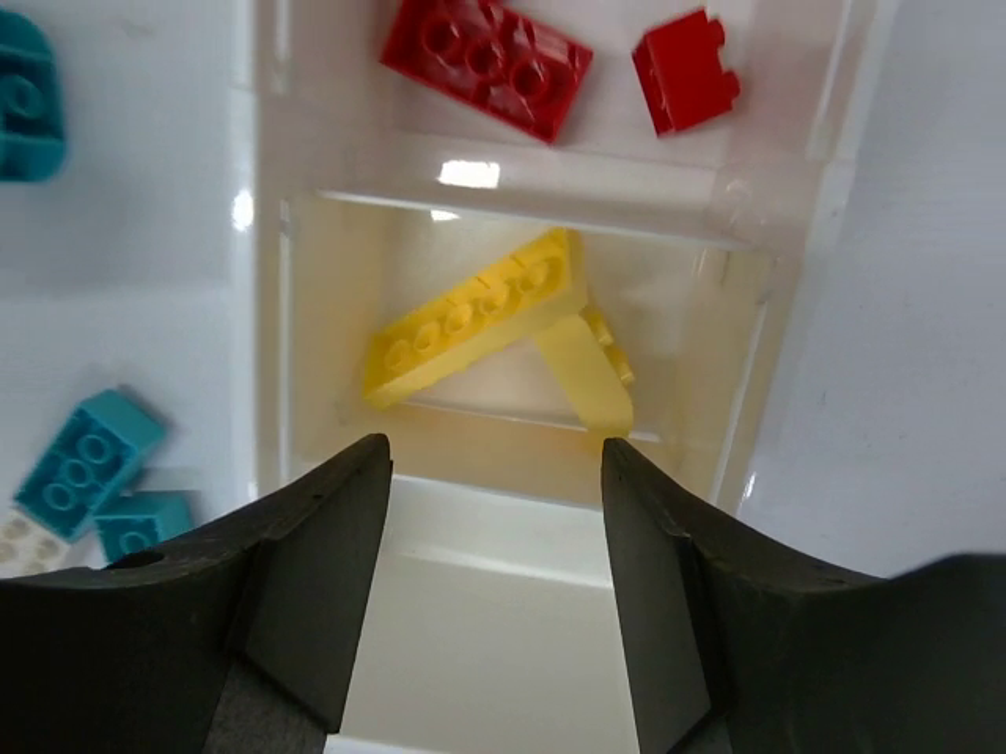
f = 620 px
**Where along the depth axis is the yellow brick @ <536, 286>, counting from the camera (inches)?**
Measured from the camera, the yellow brick @ <536, 286> is 8.0 in away.

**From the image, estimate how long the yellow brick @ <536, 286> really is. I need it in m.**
The physical length of the yellow brick @ <536, 286> comes to roughly 0.094 m.

